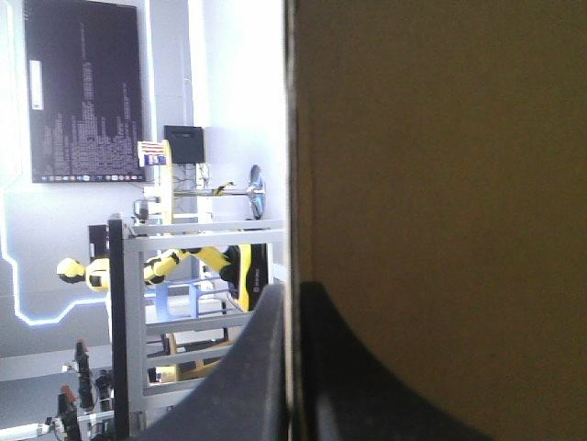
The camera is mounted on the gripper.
Estimate how far from the lens point (x=157, y=23) is. Give it in m. Roughly is fine. Leave out the unit. Answer: 4.8
distance from camera to point (x=78, y=88) in m? Roughly is fine. Leave out the unit. Answer: 4.6
Say the depth of point (x=92, y=79). Give it in m. Roughly is fine. Leave out the unit. Answer: 4.7
Which sits closer to the camera, point (x=275, y=399) or point (x=124, y=351), in this frame? Answer: point (x=275, y=399)
